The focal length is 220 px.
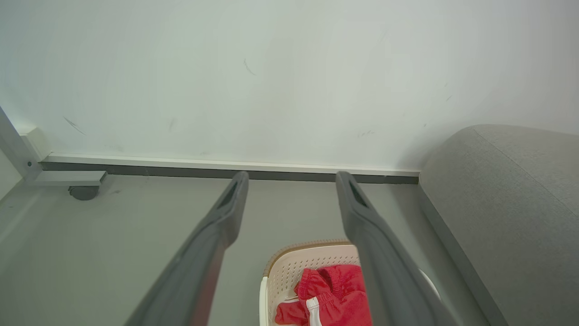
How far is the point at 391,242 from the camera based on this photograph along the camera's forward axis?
77 millimetres

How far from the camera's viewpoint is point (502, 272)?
0.413 metres

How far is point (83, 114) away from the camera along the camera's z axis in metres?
0.541

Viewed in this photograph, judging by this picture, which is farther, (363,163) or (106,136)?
(363,163)

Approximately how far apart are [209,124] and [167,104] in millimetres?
111

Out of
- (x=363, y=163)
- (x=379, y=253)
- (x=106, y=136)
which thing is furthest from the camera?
(x=363, y=163)

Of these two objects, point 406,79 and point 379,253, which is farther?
point 406,79

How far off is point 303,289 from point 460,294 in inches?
15.89

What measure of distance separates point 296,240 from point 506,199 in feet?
1.517

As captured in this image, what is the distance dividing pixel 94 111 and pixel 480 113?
108.8 centimetres

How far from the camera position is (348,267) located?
450mm

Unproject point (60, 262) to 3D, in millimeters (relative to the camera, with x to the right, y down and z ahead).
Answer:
(-495, 231, 453)

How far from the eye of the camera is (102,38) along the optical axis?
0.449 metres

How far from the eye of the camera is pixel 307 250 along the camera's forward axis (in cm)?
42.3

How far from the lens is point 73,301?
1.325 ft

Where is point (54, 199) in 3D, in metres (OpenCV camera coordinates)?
(-0.629, 0.117, 0.566)

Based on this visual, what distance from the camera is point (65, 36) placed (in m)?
0.435

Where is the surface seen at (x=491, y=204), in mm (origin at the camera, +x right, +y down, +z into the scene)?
(429, 103, 453)

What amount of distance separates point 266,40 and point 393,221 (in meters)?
0.608

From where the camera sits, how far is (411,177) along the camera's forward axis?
0.784 metres

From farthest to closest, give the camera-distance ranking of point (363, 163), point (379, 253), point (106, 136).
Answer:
point (363, 163) > point (106, 136) > point (379, 253)

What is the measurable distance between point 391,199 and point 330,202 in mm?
218

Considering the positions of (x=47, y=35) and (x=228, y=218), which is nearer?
(x=228, y=218)
